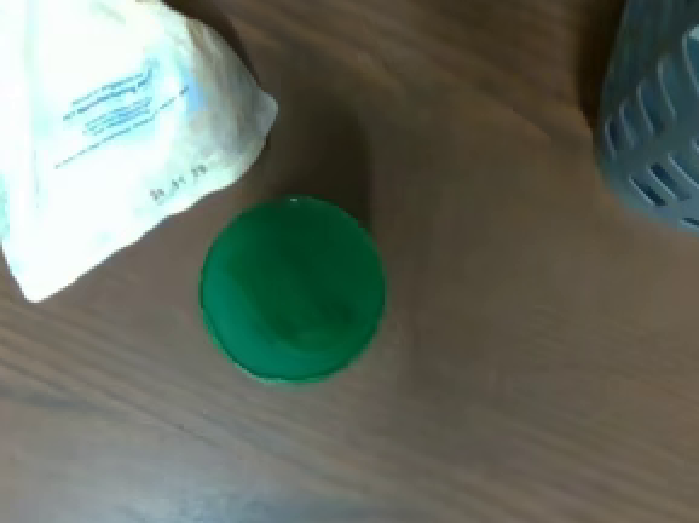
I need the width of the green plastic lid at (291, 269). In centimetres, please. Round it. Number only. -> 6
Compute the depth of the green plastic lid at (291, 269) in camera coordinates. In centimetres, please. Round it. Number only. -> 27
